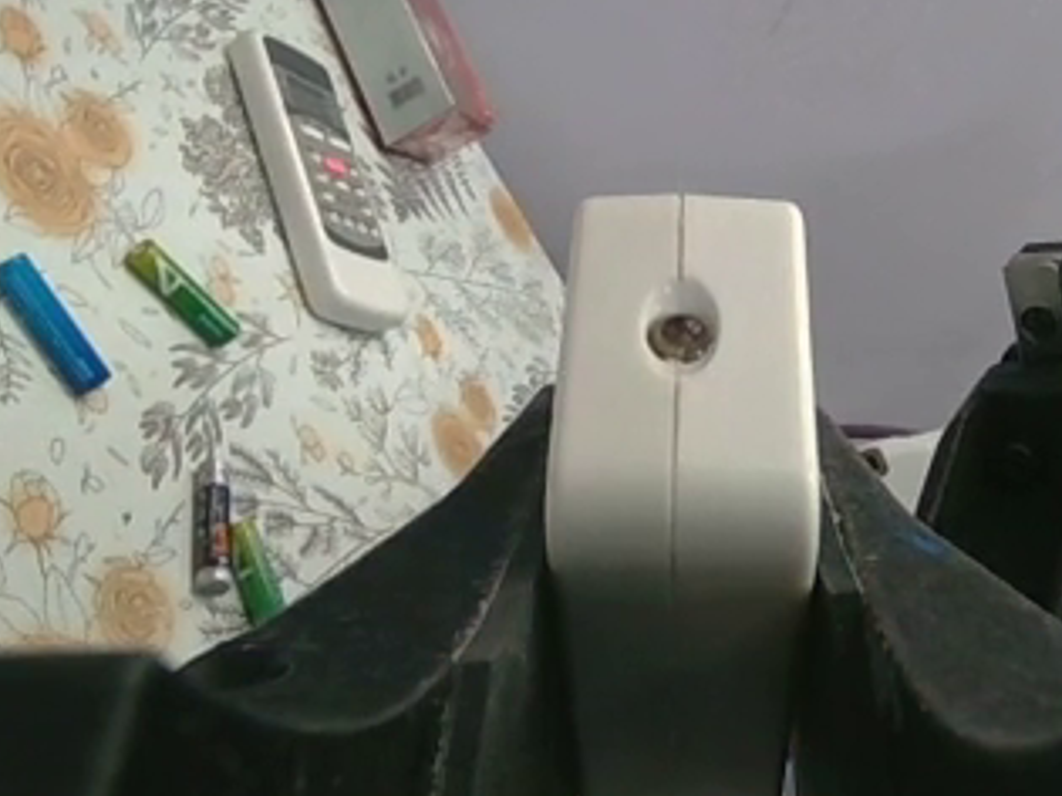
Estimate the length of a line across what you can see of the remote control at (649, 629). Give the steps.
Real size ≈ 1.7 cm
Opposite edges: (564, 629), (797, 629)
Size in the image = 797 - 564 = 233 px
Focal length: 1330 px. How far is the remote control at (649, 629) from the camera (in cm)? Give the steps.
Distance from the camera = focal length * real size / size in the image = 1330 * 1.7 / 233 = 9.7 cm
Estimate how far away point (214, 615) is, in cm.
38.2
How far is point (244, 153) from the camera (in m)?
0.527
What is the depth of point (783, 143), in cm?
79.7
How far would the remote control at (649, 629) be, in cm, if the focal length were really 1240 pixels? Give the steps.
Distance from the camera = focal length * real size / size in the image = 1240 * 1.7 / 233 = 9.0 cm
